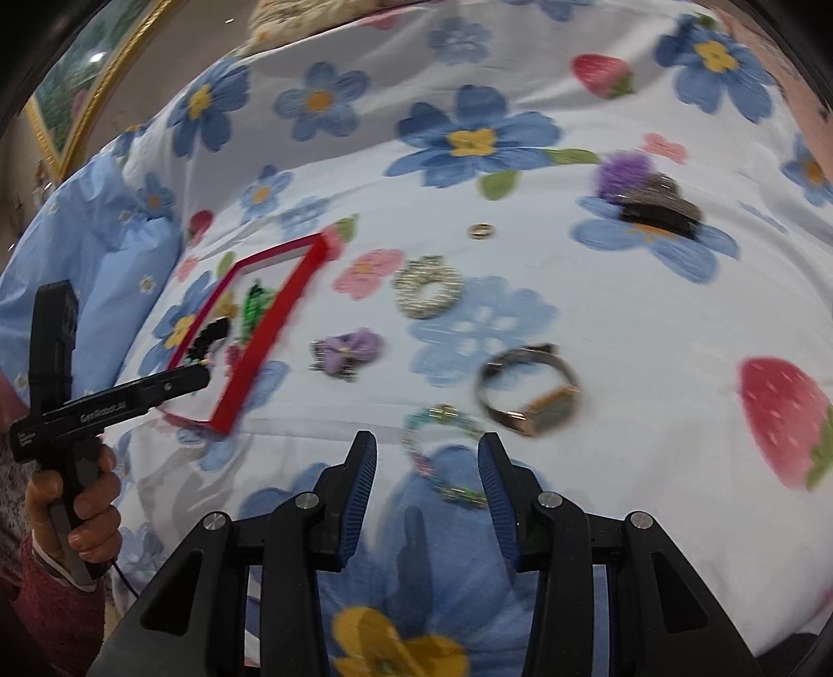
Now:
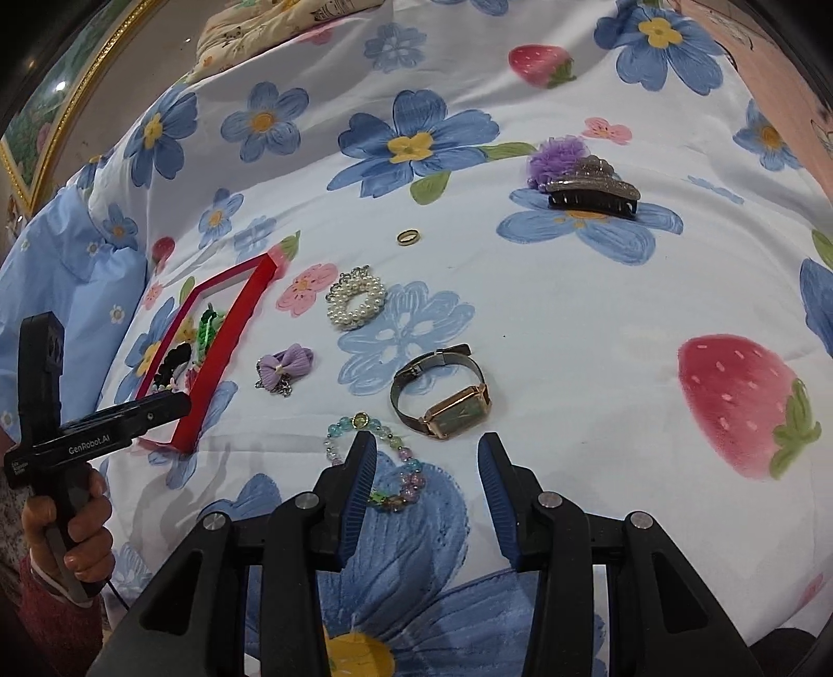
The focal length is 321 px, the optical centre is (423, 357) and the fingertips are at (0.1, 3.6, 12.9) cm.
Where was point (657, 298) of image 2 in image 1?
[720, 318]
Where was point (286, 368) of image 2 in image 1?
[353, 352]
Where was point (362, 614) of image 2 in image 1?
[440, 615]
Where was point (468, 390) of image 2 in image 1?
[558, 389]
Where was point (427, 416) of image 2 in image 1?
[517, 412]
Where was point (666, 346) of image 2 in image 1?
[728, 363]
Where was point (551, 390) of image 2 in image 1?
[633, 396]
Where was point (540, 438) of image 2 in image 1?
[623, 441]
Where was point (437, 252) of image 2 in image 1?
[514, 249]
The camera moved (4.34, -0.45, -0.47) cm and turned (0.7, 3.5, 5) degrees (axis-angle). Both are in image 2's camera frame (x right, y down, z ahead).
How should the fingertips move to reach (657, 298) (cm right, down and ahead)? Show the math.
Match in image 1: (720, 318)
Lens distortion: too large to triangulate
Depth by eye ~ 17.6 cm
Right of the camera ~ 16.2 cm
Down from the camera ~ -4.0 cm
From the fingertips = (right, down, depth) - fingertips = (16.2, -4.0, 17.6) - (0.1, 3.6, 12.9) = (16.1, -7.6, 4.7) cm
Between the fingers? no
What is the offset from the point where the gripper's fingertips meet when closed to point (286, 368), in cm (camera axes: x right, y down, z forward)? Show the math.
Match in image 1: (353, 352)
Lens distortion: too large to triangulate
Depth by eye ~ 25.0 cm
Right of the camera ~ -11.4 cm
Down from the camera ~ 1.0 cm
From the fingertips = (right, down, depth) - fingertips = (-11.4, 1.0, 25.0) - (0.1, 3.6, 12.9) = (-11.5, -2.6, 12.1) cm
Between the fingers? no
